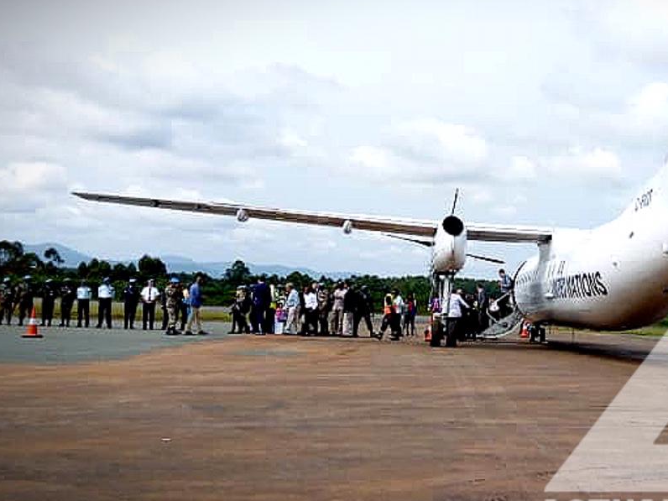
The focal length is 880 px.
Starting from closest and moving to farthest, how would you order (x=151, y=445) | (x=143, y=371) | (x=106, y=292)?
(x=151, y=445)
(x=143, y=371)
(x=106, y=292)

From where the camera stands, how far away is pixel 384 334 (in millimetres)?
34137

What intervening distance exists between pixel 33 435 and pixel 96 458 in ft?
4.04

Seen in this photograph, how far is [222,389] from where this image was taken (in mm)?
12160

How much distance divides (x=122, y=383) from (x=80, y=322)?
65.3ft

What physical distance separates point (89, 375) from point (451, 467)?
25.3 feet

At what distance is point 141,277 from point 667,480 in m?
55.8

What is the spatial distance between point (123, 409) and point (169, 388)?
2.16 metres

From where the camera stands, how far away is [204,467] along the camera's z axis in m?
6.96

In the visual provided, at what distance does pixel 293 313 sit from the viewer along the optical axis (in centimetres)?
2938

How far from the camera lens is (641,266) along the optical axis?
1662 cm

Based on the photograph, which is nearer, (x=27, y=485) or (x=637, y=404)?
(x=27, y=485)

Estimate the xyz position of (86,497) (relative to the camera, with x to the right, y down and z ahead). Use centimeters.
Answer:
(-165, 165, 591)

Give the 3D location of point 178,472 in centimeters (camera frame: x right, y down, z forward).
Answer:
(-119, 170, 675)

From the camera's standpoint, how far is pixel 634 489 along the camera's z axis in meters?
6.48

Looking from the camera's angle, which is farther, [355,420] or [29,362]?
[29,362]

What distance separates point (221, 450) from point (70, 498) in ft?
6.48

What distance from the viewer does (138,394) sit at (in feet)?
37.0

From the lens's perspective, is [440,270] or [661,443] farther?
[440,270]

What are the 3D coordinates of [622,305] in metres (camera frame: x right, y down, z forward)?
(6.08, 1.15, 18.37)

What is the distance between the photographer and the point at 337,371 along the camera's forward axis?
15549mm

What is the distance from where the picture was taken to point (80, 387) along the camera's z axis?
1185cm

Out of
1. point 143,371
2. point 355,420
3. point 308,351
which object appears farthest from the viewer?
point 308,351
